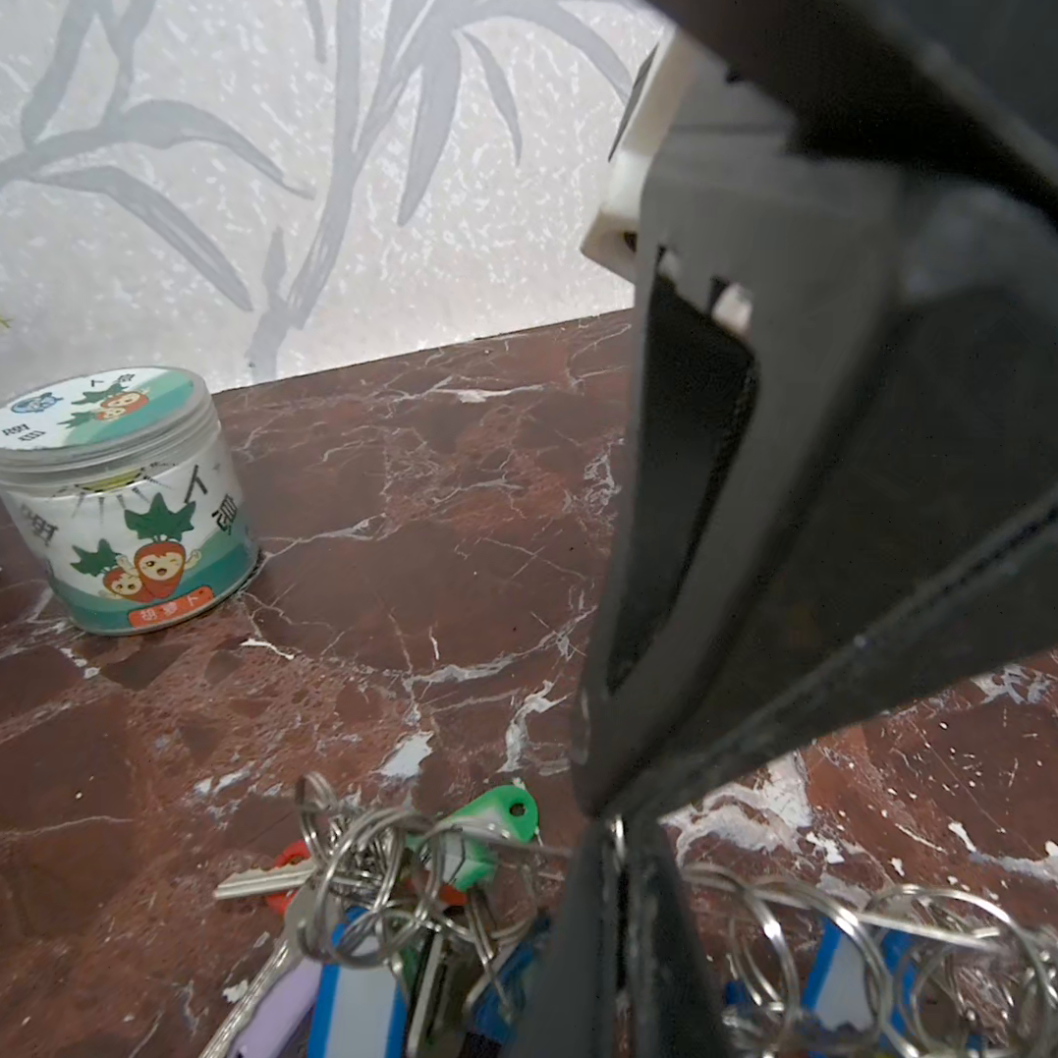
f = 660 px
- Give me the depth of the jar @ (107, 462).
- 260 mm
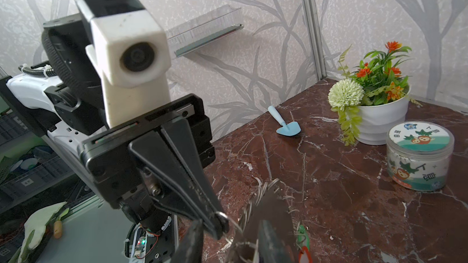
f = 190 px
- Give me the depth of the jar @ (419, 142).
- 324 mm
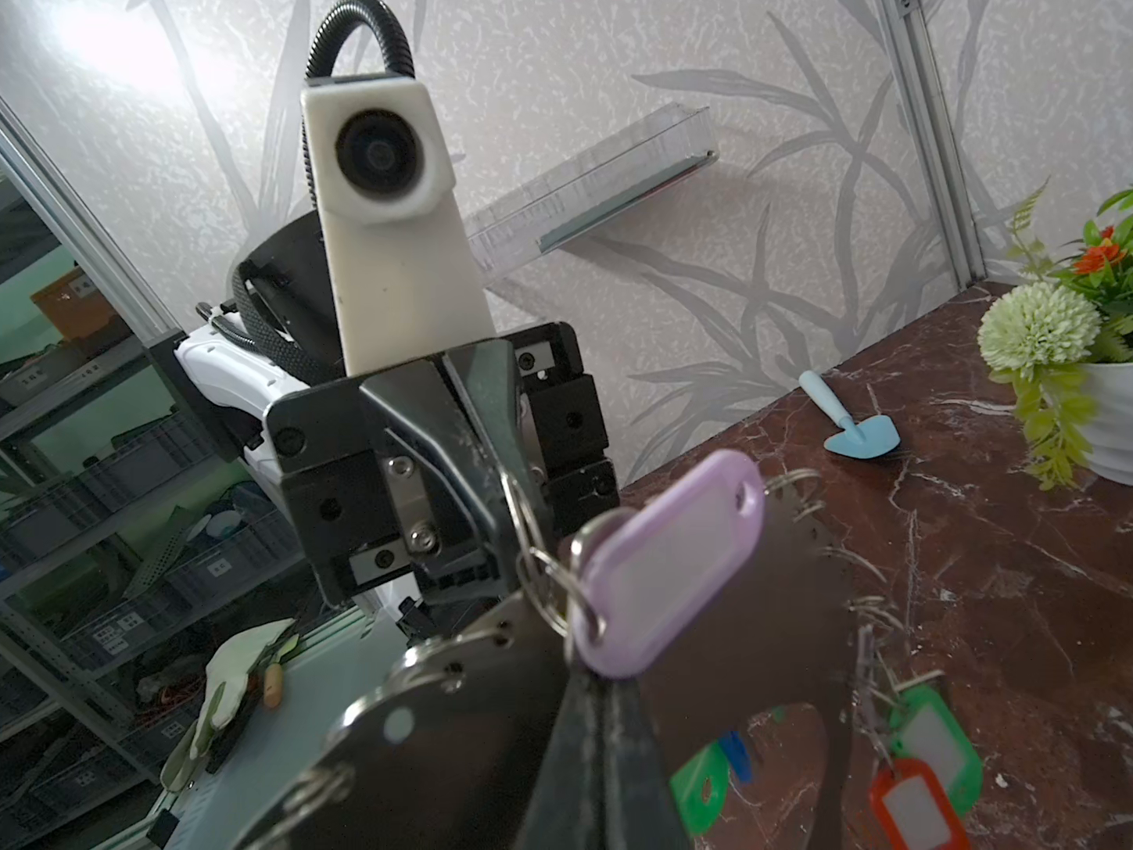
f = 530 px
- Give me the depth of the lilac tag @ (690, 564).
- 91 mm
